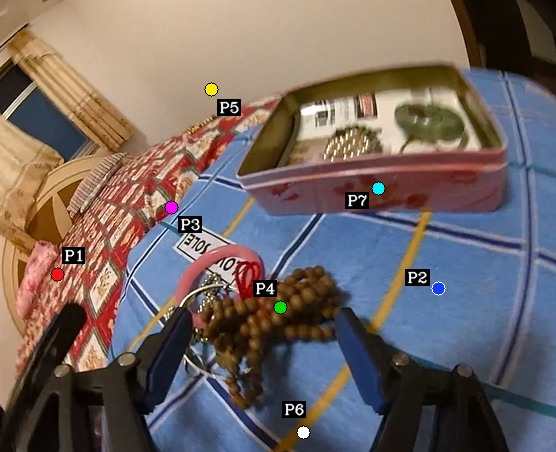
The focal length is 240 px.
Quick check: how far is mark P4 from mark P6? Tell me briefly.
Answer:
Straight-line distance, mark P4 to mark P6: 71 millimetres.
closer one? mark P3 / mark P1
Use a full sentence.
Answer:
Depth-wise, of mark P3 and mark P1, the nearer is mark P3.
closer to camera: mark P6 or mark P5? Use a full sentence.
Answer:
Mark P6 and mark P5 differ in depth, and the closer of them is mark P6.
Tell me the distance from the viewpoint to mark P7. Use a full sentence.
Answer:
From the lens, mark P7 is about 142 millimetres away.
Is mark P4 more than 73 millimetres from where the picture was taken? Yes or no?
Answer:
yes
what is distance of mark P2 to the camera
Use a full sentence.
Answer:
The estimated depth of mark P2 from the camera is 106 millimetres.
